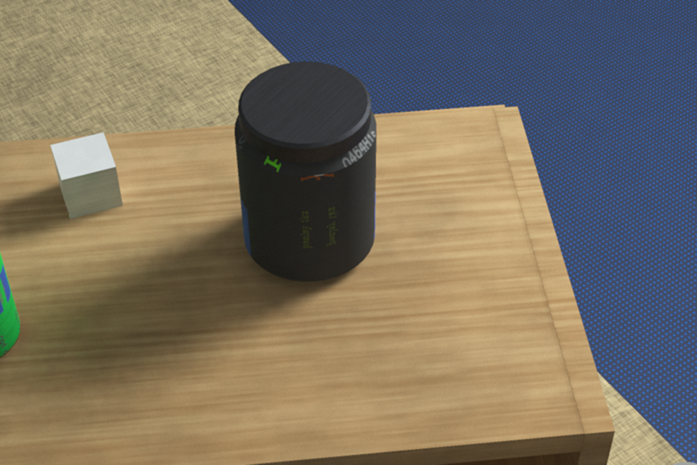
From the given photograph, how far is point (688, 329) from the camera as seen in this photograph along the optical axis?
7.381ft

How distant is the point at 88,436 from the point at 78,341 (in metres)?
0.070

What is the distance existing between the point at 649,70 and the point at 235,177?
200.4 cm

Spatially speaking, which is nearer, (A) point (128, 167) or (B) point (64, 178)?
(B) point (64, 178)

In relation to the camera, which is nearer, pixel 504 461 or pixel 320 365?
pixel 320 365

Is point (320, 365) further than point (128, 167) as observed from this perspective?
No

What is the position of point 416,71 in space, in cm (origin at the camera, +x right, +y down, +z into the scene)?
(14.1, -33.5, 273.6)

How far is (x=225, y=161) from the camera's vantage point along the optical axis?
2.927 ft

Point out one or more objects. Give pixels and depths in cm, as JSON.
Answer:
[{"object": "cube", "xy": [87, 175], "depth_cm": 83.4}]

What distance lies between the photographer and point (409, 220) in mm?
852

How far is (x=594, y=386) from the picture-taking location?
0.758 m

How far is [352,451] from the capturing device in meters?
0.728

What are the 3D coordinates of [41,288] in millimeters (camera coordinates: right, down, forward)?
(-190, 35, 813)

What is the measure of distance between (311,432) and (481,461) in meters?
0.361

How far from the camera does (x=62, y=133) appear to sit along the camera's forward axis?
137.2cm

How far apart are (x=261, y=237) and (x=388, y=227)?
0.313 feet

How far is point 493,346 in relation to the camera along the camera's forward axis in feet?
2.556

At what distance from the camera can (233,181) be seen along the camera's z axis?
87.9 centimetres
